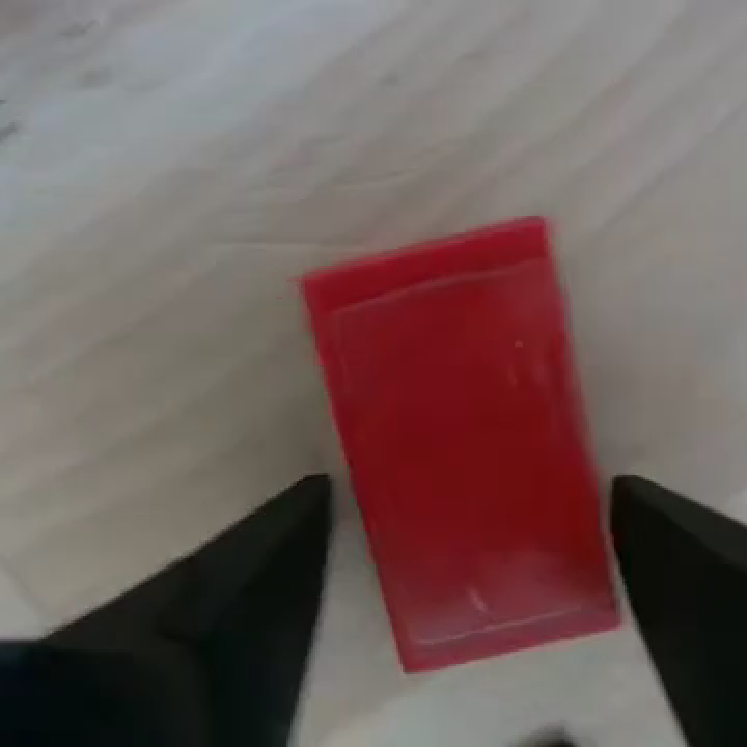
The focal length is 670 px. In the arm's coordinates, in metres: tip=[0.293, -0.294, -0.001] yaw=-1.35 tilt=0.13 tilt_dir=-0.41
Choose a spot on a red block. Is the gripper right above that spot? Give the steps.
Red block: pixel (457, 440)
Going straight down, the gripper lands at: (465, 497)
Error right in the picture ≈ -0.004 m
Error up in the picture ≈ 0.015 m
Picture right, in the arm's axes = (cos(yaw), sin(yaw)) = (cos(-1.35), sin(-1.35)) = (0.219, -0.976)
Picture up, in the arm's axes = (-sin(yaw), cos(yaw)) = (0.976, 0.219)
Move = error right * picture right + error up * picture up = -0.004 * (0.219, -0.976) + 0.015 * (0.976, 0.219) = (0.014, 0.007) m
New position = tip + move = (0.293, -0.294) + (0.014, 0.007) = (0.307, -0.287) m
Distance to move = sqrt(0.014^2 + 0.007^2) = 0.016 m
Lined up (within 0.02 m)? 0.016 < 0.02, so yes
